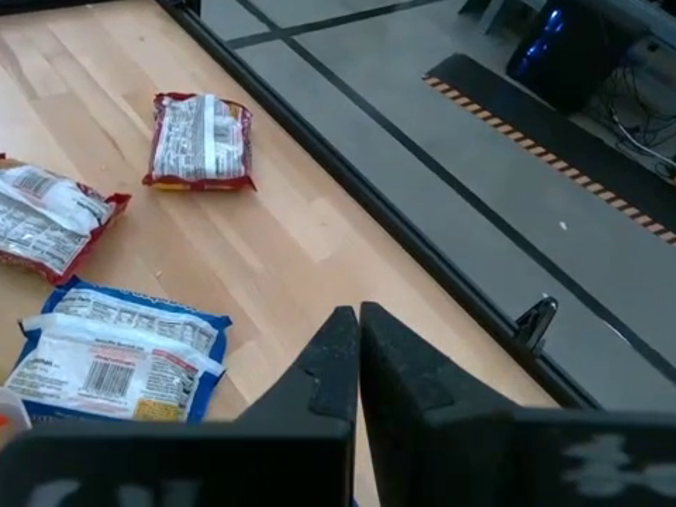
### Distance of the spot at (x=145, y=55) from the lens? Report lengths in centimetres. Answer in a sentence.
From where the picture was taken, the spot at (x=145, y=55) is about 59 centimetres away.

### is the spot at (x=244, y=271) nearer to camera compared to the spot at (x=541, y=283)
Yes.

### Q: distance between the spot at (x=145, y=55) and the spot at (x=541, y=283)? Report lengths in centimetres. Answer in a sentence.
The segment joining the spot at (x=145, y=55) and the spot at (x=541, y=283) has a length of 167 centimetres.

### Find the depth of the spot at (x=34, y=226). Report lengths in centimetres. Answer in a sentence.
Seen from the camera, the spot at (x=34, y=226) lies at a depth of 36 centimetres.

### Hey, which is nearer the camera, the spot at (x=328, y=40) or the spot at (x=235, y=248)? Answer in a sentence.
Checking the spot at (x=328, y=40) against the spot at (x=235, y=248), the one with less depth is the spot at (x=235, y=248).

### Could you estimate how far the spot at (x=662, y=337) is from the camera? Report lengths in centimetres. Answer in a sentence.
In camera coordinates, the spot at (x=662, y=337) has a depth of 186 centimetres.

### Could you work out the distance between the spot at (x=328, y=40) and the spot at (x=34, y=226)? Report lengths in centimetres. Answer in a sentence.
The vector from the spot at (x=328, y=40) to the spot at (x=34, y=226) has a length of 244 centimetres.

